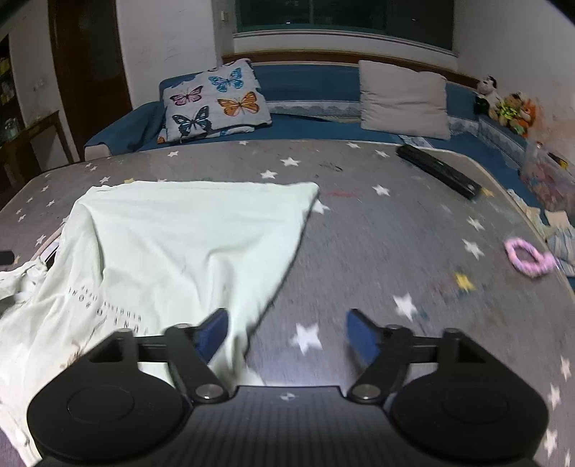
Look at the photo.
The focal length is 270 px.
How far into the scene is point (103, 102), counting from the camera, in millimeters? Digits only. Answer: 1682
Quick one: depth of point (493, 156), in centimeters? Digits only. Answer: 118.8
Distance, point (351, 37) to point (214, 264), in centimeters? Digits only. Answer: 240.9
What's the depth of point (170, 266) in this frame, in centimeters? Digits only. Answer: 24.7
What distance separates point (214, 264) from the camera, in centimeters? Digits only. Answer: 24.4
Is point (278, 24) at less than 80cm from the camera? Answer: no
